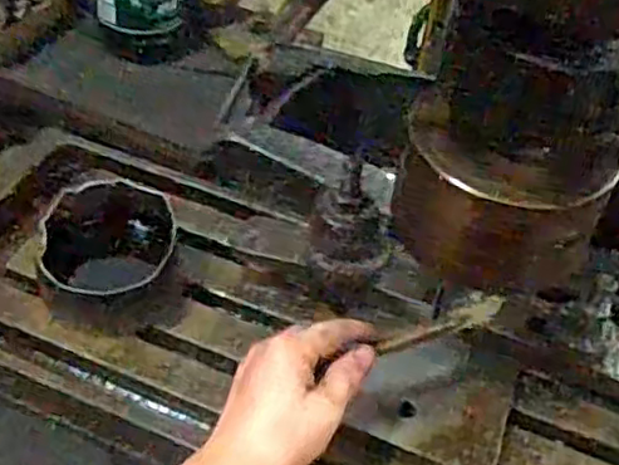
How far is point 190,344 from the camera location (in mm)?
602

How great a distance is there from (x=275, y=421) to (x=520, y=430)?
21.2 cm

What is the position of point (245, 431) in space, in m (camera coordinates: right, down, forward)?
(-0.035, 0.107, 0.421)

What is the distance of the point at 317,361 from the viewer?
451 millimetres

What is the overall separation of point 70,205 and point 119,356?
122 millimetres

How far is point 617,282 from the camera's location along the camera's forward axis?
2.082 feet

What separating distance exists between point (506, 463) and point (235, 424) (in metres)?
0.207

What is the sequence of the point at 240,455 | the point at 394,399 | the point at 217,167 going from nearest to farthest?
1. the point at 240,455
2. the point at 394,399
3. the point at 217,167

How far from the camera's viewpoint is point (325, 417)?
433mm

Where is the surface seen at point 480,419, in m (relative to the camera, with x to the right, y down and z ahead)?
(0.115, 0.127, 0.535)

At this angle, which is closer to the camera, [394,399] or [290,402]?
[290,402]

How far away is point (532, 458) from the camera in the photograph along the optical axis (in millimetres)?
538

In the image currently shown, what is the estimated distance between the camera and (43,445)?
22.16 inches

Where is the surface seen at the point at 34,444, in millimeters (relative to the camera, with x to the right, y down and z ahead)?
(-199, 153, 561)

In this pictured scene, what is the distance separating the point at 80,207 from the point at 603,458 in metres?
0.422

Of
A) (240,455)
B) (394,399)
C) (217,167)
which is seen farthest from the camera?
(217,167)

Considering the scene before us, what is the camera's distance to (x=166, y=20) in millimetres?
1555

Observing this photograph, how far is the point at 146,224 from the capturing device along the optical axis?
2.073ft

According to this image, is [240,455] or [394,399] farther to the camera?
[394,399]

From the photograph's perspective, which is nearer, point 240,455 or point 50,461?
point 240,455

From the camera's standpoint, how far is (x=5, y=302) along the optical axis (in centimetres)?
58.6

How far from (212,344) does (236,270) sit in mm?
66

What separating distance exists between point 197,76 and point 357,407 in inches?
46.33
